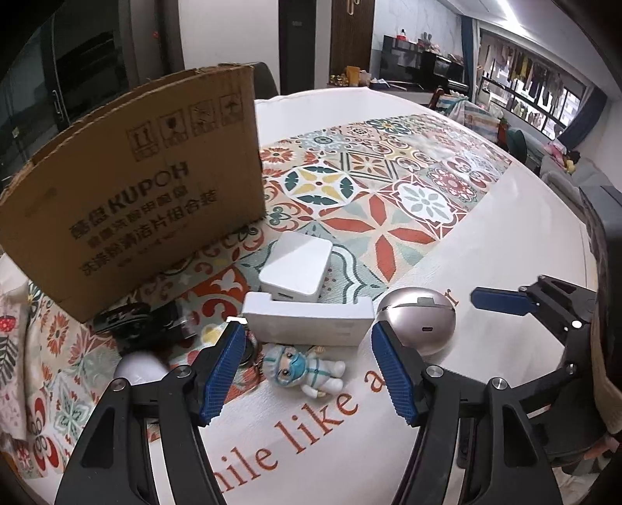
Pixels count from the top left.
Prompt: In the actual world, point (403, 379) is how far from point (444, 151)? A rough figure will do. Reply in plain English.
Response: The Euclidean distance from point (403, 379) to point (444, 151) measures 18 inches.

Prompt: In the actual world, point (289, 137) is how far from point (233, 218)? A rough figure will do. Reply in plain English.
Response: The Euclidean distance from point (289, 137) to point (233, 218) measures 9 inches.

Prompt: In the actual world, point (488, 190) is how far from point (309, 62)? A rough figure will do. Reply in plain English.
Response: The Euclidean distance from point (488, 190) to point (309, 62) measures 118 inches.

